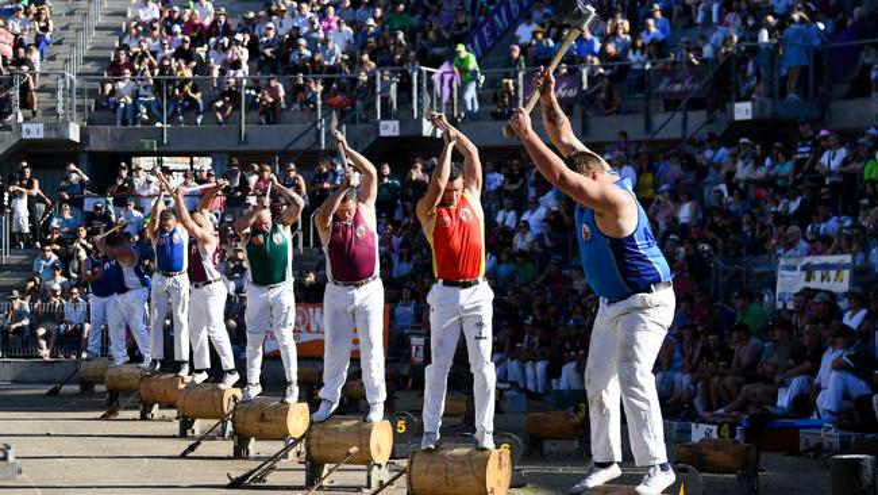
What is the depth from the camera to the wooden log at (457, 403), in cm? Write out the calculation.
Edges: (444, 403), (471, 403)
Actual size across the line of sight: about 33.1 cm
Apparent size = 471 - 444 = 27 px
Focal length: about 1640 px
Depth = focal length * actual size / apparent size = 1640 * 33.1 / 27 = 2010.5 cm
